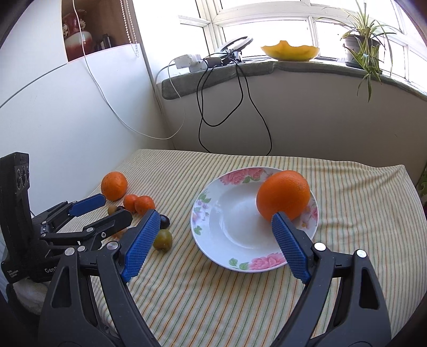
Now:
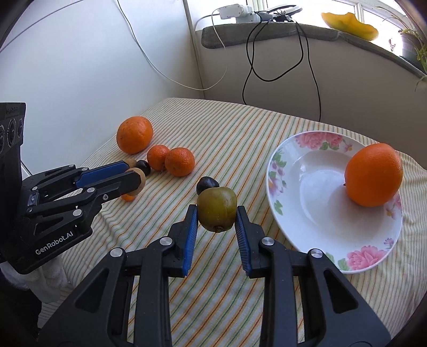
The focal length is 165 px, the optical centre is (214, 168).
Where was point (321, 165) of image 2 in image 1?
[243, 195]
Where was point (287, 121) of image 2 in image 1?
[226, 161]
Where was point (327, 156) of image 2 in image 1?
[249, 187]
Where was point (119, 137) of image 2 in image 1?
[103, 189]
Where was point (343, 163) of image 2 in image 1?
hidden
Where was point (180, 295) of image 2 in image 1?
[146, 290]
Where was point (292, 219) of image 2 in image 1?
[209, 237]
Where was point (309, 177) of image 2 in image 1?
[233, 207]
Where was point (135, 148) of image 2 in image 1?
[115, 196]
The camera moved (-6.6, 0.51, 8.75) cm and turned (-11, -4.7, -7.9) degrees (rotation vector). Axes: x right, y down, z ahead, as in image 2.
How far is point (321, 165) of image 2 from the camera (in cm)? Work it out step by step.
In image 1: (243, 195)
Lens distortion: too large to triangulate
Depth ≈ 17.2 cm
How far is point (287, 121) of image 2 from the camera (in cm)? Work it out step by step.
In image 1: (226, 161)
Lens distortion: too large to triangulate
Depth ≈ 25.9 cm
